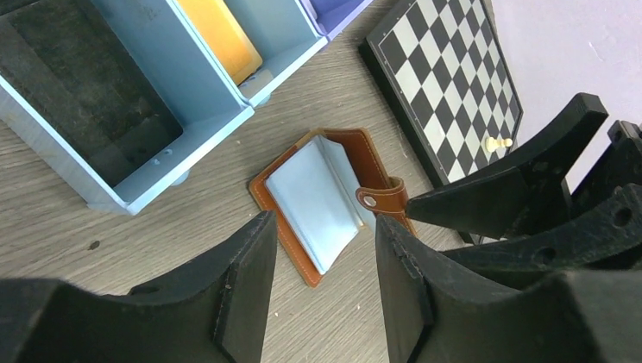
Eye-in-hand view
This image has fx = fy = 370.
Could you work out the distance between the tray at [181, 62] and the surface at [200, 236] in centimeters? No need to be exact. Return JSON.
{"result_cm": 11}
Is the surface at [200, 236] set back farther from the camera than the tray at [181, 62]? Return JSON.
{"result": true}
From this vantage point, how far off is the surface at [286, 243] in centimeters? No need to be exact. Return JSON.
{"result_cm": 29}
